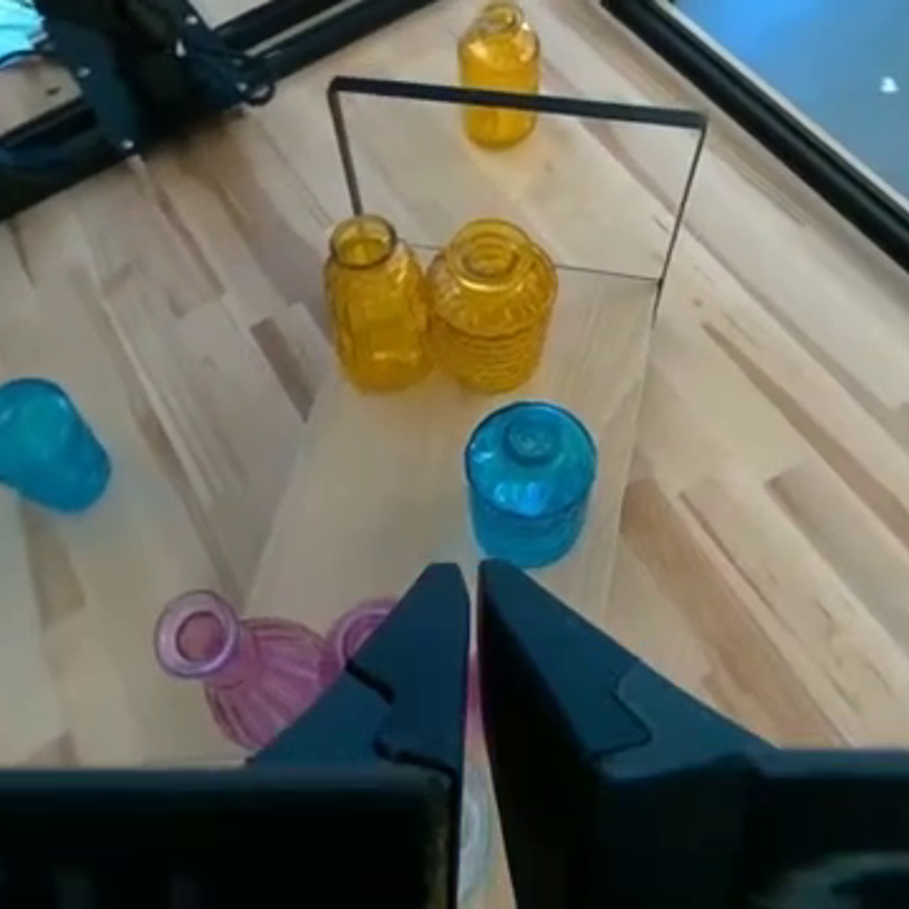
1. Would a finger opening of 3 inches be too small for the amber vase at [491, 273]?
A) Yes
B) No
B)
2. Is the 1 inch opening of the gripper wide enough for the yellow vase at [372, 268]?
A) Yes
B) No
B)
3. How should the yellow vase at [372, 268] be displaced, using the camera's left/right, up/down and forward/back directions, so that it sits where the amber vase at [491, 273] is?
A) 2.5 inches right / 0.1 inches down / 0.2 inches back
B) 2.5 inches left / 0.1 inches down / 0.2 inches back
A)
